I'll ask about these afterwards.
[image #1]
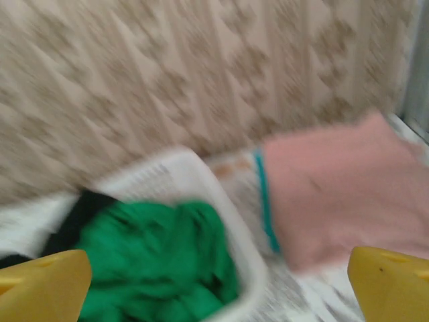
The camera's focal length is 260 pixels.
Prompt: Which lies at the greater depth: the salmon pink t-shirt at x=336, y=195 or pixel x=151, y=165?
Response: pixel x=151, y=165

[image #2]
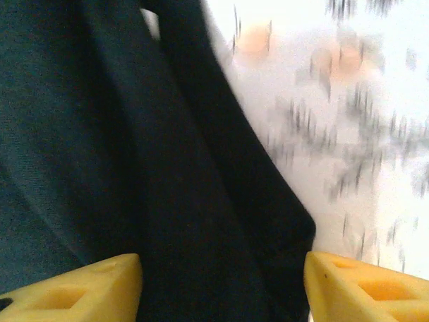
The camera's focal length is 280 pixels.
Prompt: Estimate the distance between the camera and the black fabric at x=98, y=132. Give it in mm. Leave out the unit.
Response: 92

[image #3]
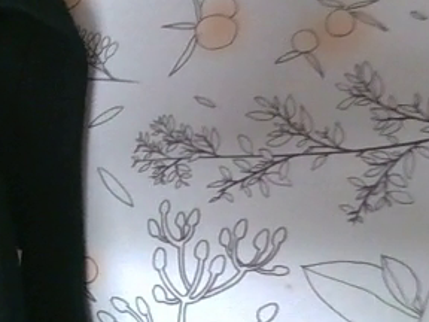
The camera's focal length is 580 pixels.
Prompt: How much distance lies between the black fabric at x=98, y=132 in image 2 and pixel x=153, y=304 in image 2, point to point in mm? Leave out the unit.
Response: 62

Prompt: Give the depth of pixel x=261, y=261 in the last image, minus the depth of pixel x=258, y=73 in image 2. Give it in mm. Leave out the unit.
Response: 50

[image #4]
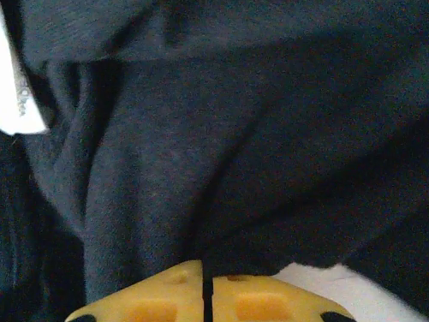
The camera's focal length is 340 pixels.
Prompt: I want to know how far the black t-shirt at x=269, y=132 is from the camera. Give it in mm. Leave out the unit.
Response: 88

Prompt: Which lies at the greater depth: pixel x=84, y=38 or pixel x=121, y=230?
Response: pixel x=121, y=230

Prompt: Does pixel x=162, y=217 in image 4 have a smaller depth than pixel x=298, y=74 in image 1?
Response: Yes.

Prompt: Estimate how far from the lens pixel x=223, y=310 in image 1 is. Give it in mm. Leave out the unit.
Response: 239

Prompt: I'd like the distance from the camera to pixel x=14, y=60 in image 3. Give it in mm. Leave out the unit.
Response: 150

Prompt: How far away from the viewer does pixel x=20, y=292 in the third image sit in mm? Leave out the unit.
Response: 140

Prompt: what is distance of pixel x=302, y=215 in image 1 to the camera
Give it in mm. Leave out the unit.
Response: 324

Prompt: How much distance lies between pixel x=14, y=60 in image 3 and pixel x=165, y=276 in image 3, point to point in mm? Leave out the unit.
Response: 68

